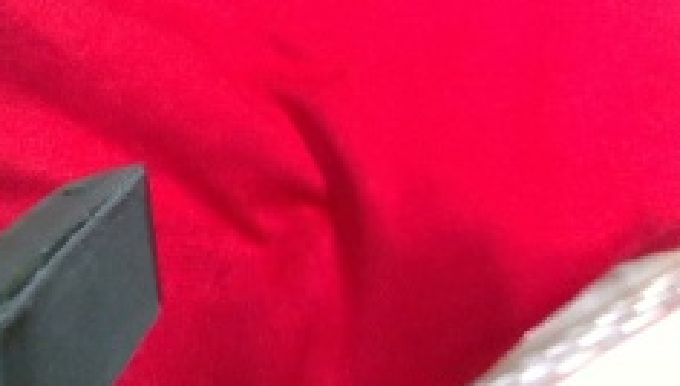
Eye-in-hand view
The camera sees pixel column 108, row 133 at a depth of 5.4 in.
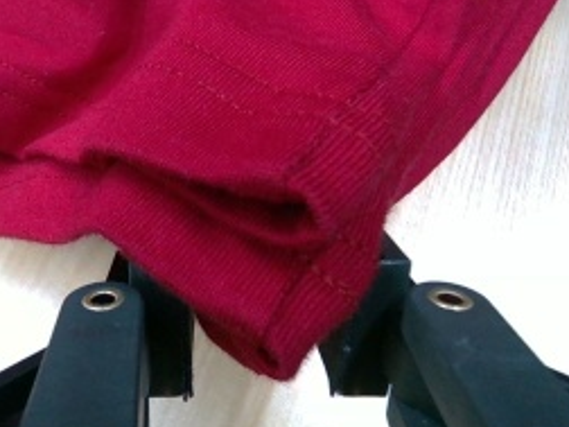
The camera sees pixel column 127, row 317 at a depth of 2.7 in.
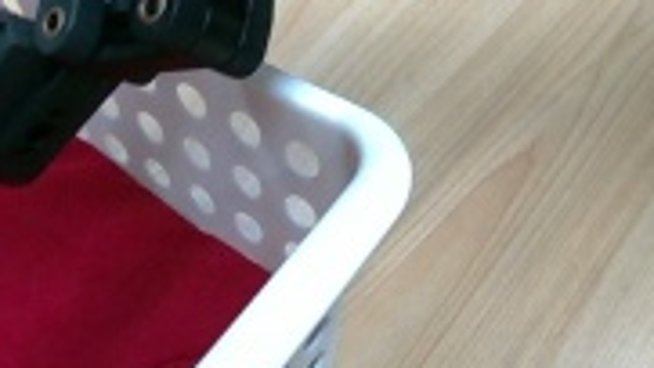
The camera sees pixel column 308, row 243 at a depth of 5.1 in.
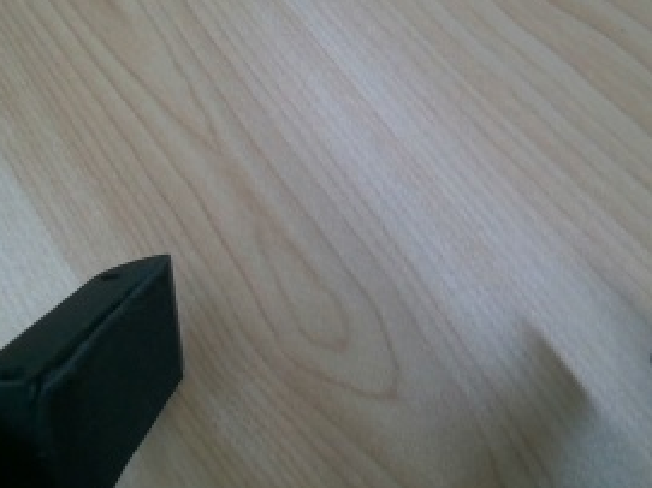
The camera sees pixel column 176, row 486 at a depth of 3.8 in.
